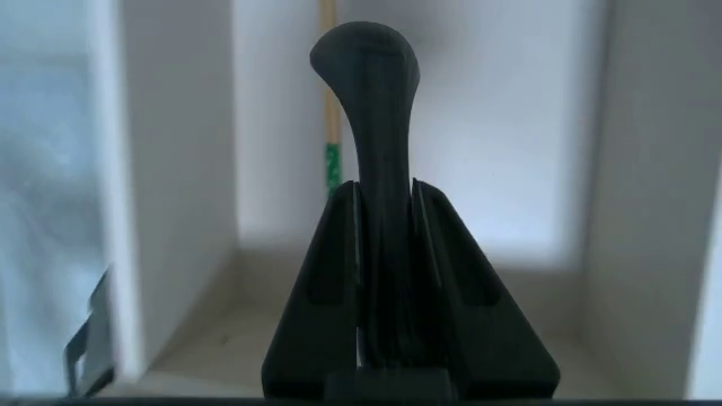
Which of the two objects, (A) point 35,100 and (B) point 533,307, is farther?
(A) point 35,100

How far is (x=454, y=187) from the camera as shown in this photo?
1.100ft

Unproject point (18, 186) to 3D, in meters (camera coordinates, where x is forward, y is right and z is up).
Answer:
(0.910, -0.843, 0.038)

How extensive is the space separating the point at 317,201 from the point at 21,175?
94.5 centimetres

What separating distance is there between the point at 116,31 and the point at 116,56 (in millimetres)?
16

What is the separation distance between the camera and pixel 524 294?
34.6 cm

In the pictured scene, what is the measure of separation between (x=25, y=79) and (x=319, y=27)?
0.913 metres

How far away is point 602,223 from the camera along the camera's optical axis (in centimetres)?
28.8

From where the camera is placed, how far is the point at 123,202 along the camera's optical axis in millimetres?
248

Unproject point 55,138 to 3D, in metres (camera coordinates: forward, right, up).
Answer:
(0.861, -0.711, 0.150)

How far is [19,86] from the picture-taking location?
2.813ft

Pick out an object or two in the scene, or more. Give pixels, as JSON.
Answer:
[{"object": "spoon", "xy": [367, 68]}]

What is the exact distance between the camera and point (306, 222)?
381 millimetres

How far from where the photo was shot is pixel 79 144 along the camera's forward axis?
2.791 feet

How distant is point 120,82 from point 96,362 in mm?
591

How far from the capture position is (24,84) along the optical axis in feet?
2.792
